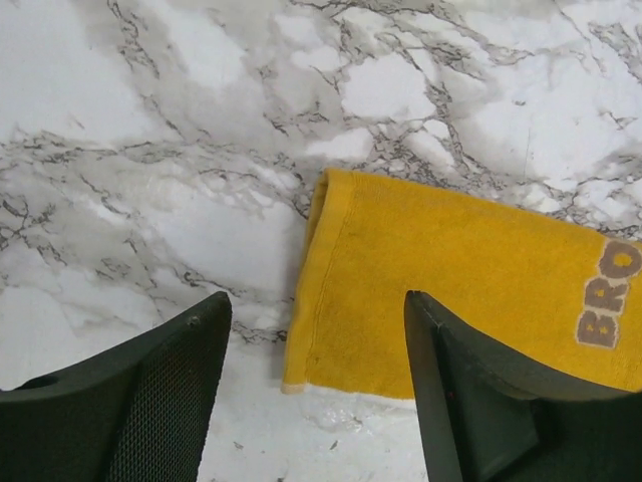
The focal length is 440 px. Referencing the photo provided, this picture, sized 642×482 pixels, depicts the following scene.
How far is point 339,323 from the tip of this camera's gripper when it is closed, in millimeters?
97

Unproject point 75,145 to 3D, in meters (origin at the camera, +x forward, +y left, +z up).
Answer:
(0.215, 0.119, 0.047)

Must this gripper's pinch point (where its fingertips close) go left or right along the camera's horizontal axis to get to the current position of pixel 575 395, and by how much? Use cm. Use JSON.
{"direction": "right", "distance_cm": 3.9}

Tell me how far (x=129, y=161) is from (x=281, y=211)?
0.263 feet

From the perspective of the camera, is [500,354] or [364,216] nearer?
[500,354]

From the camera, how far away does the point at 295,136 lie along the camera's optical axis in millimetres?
241

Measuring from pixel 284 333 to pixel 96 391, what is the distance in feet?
0.583

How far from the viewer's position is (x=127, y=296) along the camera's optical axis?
0.733 feet

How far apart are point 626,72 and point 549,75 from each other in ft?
0.219

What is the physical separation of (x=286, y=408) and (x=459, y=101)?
209 millimetres

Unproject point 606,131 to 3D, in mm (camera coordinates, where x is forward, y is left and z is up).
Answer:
(293, -198, 76)

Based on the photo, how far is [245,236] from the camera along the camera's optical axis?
0.776ft

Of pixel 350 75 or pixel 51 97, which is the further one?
pixel 350 75

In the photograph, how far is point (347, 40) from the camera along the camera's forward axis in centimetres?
24.6

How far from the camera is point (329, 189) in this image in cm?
22.5

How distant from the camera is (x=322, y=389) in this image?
0.823ft

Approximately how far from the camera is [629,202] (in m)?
0.300

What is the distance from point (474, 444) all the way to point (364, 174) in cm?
17.3

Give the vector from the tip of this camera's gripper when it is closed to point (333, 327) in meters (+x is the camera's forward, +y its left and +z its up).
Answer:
(0.092, -0.008, -0.028)

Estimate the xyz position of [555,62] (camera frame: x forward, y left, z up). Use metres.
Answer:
(0.280, -0.155, 0.118)

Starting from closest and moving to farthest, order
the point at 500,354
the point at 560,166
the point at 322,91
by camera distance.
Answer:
1. the point at 500,354
2. the point at 322,91
3. the point at 560,166

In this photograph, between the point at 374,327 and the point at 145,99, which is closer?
the point at 145,99

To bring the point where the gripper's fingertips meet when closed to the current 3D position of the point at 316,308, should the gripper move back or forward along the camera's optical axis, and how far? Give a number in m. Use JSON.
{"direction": "forward", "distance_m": 0.089}

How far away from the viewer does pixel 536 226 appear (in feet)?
0.882

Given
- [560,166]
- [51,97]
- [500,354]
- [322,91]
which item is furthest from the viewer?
[560,166]

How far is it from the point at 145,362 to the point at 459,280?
0.691 ft

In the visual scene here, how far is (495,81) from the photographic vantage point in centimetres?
27.0
